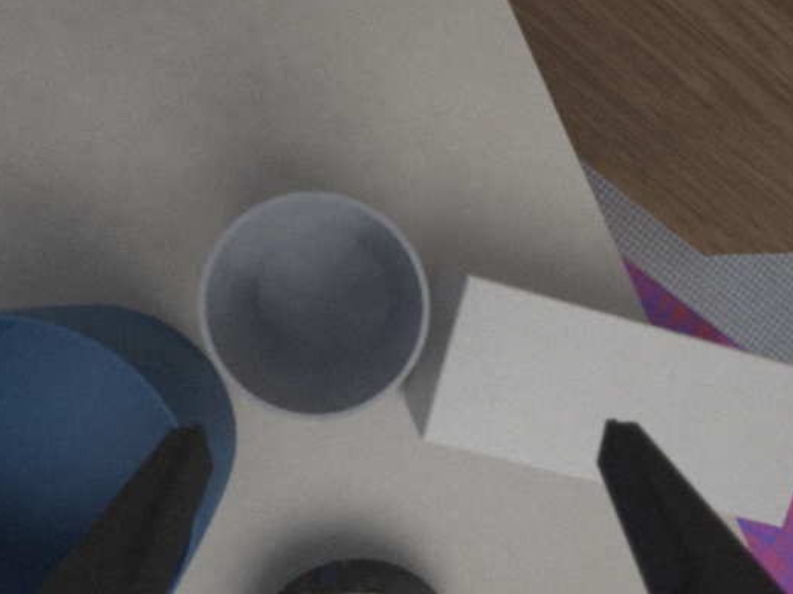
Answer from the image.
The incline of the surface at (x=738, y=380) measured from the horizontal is 0°.
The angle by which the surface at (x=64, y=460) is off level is 0°.
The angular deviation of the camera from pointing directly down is 5°.
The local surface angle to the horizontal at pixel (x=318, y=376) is 80°.
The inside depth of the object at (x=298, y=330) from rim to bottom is 58 millimetres.
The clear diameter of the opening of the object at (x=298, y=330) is 60 millimetres.
